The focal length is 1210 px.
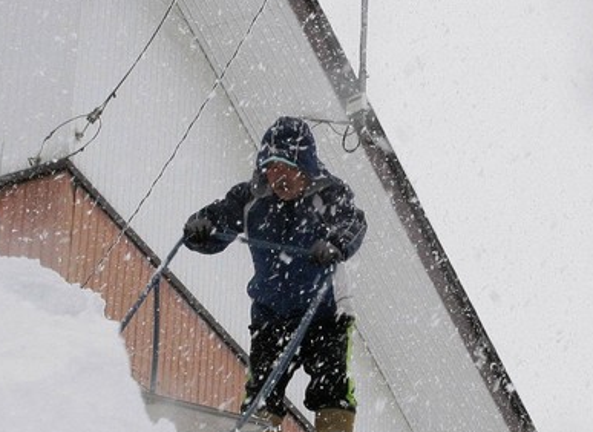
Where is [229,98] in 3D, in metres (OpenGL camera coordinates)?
(-0.51, 0.89, -9.21)

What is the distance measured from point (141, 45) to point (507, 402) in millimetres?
5450

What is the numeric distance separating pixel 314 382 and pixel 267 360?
0.23 m

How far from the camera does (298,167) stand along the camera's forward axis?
5268 millimetres

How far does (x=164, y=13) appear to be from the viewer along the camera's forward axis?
8.02 m

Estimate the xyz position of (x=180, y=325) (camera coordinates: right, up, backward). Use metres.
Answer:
(-0.74, -0.70, -7.65)

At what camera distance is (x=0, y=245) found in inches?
262

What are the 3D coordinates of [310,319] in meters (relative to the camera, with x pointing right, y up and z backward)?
(0.05, -0.40, -4.74)

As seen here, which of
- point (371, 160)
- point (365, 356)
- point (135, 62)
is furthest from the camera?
point (365, 356)

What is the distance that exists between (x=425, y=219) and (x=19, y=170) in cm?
406

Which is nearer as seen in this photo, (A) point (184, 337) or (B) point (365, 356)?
(A) point (184, 337)

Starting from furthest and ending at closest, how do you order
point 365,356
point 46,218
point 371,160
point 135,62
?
point 365,356 → point 371,160 → point 135,62 → point 46,218

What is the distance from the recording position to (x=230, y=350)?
8.51 metres

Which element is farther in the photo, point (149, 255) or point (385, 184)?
point (385, 184)

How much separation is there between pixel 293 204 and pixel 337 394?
0.85 metres

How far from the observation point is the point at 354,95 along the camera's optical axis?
8.55 metres

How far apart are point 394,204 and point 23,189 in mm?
3728

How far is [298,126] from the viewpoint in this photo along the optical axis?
5307 mm

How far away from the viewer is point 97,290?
264 inches

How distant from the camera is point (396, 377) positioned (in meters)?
11.5

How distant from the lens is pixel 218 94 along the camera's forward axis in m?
9.06

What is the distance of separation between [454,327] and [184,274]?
3.26 m
